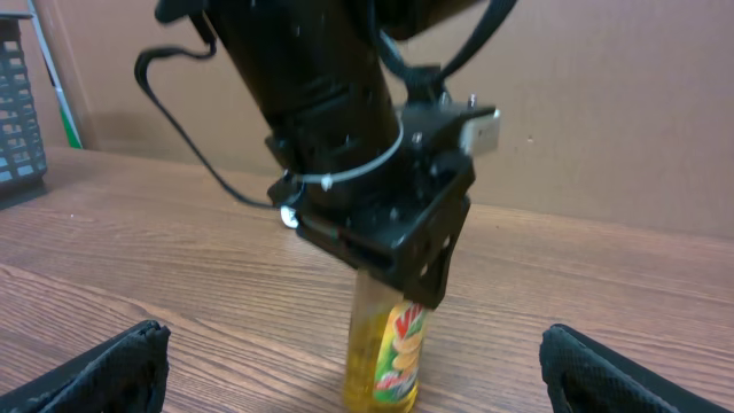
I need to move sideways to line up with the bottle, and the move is 1.4 centimetres to the right.
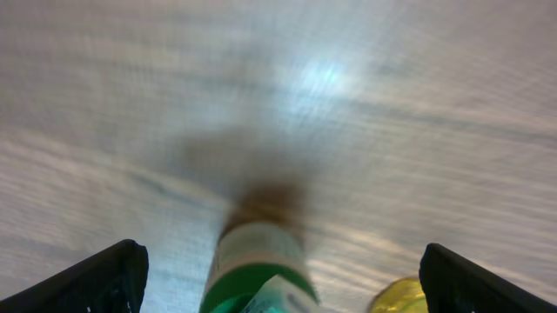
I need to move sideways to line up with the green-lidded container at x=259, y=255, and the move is 1.0 centimetres to the left.
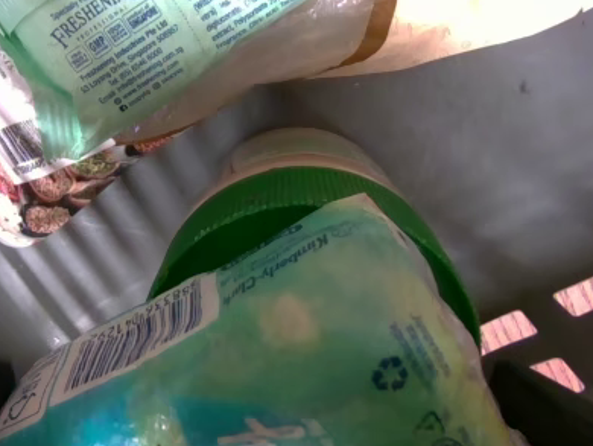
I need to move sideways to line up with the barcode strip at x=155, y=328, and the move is 1.3 centimetres to the left.
